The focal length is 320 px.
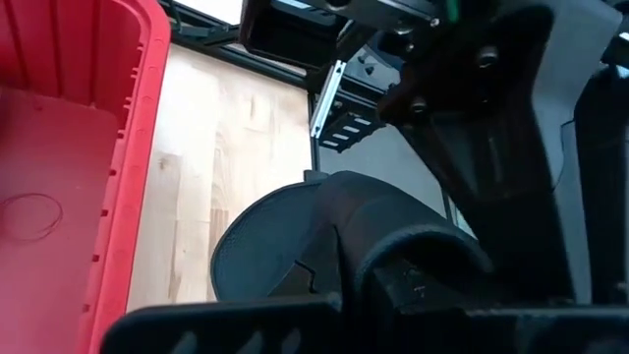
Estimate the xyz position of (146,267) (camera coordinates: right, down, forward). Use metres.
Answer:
(-0.216, 0.111, 0.402)

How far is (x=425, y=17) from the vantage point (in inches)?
4.04

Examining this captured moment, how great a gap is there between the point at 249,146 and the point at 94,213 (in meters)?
0.250

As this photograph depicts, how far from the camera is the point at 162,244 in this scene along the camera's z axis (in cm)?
42.1

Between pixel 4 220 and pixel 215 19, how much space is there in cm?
43.1

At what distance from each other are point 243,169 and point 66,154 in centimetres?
23.5

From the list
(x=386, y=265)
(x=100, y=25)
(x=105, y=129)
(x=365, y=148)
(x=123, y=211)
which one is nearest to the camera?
(x=386, y=265)

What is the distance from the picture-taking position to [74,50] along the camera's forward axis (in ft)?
1.114

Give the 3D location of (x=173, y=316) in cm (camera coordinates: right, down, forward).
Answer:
(-1.6, 1.5, 3.5)

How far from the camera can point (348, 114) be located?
2.534 ft

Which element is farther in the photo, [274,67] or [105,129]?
[274,67]

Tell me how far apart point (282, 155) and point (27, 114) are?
355 mm

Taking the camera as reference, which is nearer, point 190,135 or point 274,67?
point 190,135

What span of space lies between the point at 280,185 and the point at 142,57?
0.317m

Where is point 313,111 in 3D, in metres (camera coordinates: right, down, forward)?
(-0.008, -0.145, 0.670)

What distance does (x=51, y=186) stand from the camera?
14.59 inches

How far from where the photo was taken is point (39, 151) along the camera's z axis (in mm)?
376

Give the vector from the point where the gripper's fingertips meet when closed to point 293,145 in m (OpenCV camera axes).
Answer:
(-0.055, -0.087, 0.500)

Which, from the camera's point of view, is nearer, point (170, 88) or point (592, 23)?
point (592, 23)

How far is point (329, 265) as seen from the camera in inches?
2.92

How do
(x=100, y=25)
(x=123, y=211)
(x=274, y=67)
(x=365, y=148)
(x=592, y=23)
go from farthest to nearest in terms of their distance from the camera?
(x=365, y=148) > (x=274, y=67) > (x=100, y=25) > (x=123, y=211) > (x=592, y=23)

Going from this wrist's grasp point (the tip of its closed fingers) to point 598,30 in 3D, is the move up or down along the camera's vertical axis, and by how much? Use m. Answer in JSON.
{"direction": "up", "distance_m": 0.065}

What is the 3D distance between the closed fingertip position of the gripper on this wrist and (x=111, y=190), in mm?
203

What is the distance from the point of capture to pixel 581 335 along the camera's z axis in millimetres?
35

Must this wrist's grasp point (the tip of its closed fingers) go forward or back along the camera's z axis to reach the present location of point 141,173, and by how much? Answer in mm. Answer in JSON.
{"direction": "forward", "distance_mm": 133}

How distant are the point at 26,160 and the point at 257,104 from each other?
13.52 inches

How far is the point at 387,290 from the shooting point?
6.4 cm
